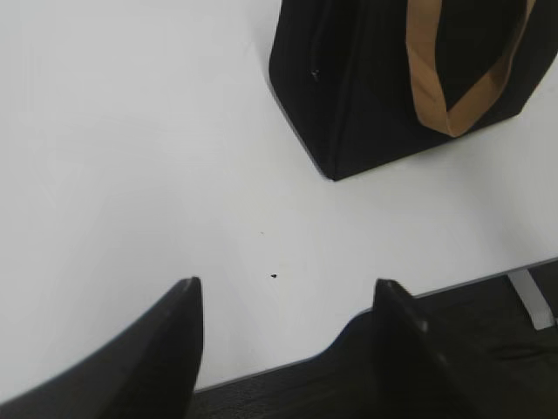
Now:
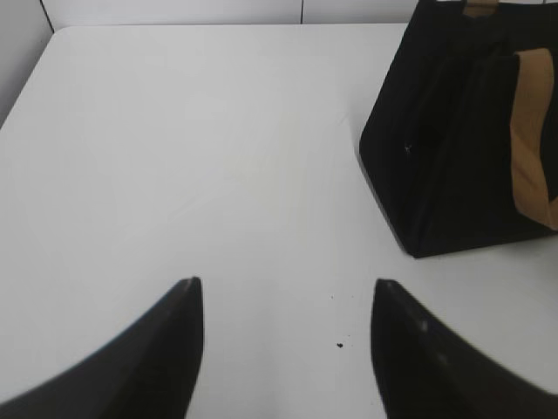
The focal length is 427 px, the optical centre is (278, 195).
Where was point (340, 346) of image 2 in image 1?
[274, 276]
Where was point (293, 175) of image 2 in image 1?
[206, 115]
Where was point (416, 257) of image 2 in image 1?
[334, 180]
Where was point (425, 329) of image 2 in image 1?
on the gripper
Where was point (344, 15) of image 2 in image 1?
out of view
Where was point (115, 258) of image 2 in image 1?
[28, 233]
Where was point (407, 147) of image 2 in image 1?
[314, 75]
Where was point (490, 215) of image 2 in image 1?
[397, 131]
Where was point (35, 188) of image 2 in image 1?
out of view
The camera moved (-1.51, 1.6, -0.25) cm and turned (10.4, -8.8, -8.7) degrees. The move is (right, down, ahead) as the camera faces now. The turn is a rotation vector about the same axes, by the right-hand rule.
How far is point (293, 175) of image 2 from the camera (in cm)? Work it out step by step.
In image 1: (206, 115)
Lens distortion: small
With the camera's turn undone = (206, 115) rotated by (-10.4, 8.8, 8.7) degrees = (280, 189)
Disparity in y = 189 - 175 = 14 px
Pixels from centre = 189 - 195 = -6 px
Depth = (focal length × move down - pixels from centre × move ahead) / disparity = (427 × 1.6 - (-6) × (-0.25)) / 14 = (683.2 - 1.5) / 14 = 681.7 / 14 = 48.7 cm
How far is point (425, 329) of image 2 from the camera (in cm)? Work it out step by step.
In image 1: it moves with the camera, so can't triangulate
Depth ≈ 8.9 cm
